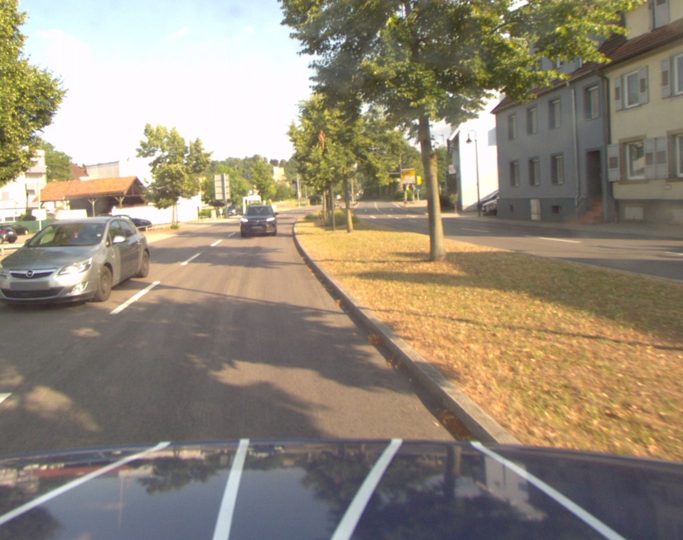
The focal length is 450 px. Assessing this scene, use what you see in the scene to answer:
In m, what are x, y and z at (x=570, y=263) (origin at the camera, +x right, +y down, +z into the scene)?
(5.02, -0.26, 11.85)

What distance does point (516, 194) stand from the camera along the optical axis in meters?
31.0

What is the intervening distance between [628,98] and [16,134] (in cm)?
2350

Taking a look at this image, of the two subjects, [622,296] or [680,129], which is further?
[680,129]

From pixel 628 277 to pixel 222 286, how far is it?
24.9 ft

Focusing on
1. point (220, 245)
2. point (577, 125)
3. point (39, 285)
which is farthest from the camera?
point (577, 125)

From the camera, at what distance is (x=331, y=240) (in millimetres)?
18807

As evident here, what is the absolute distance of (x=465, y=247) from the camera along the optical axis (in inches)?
562

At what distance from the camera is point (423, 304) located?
23.7 feet

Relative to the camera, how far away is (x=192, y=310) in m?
7.20

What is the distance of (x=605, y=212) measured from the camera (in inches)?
929

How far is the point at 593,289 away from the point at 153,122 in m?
29.7

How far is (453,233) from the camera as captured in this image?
71.4 feet

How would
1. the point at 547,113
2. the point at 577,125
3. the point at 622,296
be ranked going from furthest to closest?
the point at 547,113
the point at 577,125
the point at 622,296

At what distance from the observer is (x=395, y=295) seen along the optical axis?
7847mm

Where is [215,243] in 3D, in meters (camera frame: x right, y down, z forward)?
(-5.86, -1.16, 19.81)

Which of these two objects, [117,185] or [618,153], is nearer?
[618,153]

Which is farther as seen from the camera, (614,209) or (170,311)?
(614,209)

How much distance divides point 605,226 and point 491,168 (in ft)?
79.8

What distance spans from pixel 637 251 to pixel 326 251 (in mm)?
8197

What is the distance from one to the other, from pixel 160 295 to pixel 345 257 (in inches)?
239

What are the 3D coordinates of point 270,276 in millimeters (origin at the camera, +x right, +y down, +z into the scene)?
(-1759, 163, 10595)

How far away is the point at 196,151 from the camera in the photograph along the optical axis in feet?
98.2
